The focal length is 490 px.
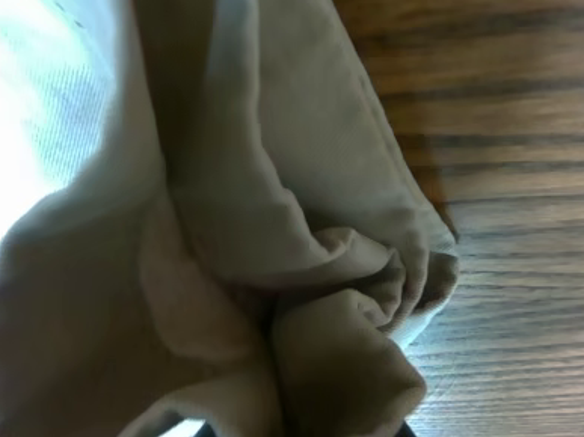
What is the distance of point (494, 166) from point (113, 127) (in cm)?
5.7

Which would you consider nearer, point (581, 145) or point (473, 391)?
point (581, 145)

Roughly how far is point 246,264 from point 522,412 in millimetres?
89

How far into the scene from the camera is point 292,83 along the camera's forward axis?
6.6 cm

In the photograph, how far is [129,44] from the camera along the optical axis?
6.5cm

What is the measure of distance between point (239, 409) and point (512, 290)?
0.06 meters

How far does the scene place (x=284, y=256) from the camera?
0.08 meters

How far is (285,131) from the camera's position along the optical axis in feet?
0.23

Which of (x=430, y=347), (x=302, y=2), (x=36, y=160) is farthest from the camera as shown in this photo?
(x=430, y=347)

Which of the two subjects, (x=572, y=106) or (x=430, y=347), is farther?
(x=430, y=347)

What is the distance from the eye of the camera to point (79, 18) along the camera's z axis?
6.4cm

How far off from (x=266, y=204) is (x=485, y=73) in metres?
0.04

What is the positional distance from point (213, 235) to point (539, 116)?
0.172ft

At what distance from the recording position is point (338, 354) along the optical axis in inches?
3.15

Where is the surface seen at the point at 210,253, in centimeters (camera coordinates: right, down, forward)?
(-1.3, 0.6, 8.1)

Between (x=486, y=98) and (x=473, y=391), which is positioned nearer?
(x=486, y=98)

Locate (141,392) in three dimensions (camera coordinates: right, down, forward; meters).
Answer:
(-0.026, 0.030, 0.086)

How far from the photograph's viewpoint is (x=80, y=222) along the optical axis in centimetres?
7.5

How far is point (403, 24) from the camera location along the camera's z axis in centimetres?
6.2

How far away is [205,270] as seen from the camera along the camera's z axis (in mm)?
84

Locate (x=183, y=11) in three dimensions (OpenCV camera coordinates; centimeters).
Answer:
(-1.4, -2.7, 6.2)

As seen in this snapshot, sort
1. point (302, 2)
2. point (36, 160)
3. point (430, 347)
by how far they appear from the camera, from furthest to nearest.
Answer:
point (430, 347) → point (36, 160) → point (302, 2)

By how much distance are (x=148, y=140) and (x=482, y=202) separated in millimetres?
54
